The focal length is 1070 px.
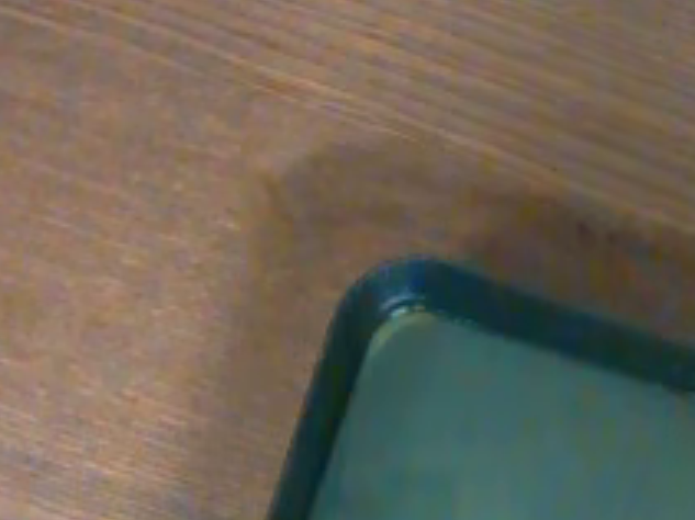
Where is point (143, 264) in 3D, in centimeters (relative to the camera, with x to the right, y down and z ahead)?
(-6.2, 0.3, 34.3)

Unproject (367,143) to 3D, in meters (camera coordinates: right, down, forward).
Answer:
(0.007, -0.036, 0.348)

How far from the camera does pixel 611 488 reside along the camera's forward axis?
31.3 centimetres

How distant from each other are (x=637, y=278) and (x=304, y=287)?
105mm

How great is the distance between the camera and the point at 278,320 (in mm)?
336

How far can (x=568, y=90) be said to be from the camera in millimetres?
349

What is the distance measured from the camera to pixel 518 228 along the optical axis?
1.110 ft

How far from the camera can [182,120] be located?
0.353 metres

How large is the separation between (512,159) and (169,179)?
0.355ft

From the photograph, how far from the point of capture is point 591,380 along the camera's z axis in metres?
0.321

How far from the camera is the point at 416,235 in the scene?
13.37 inches

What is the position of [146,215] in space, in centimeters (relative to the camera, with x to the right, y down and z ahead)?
(-6.2, -1.3, 34.6)

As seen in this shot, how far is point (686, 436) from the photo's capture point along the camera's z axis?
1.032 feet

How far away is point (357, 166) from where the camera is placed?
34.6cm
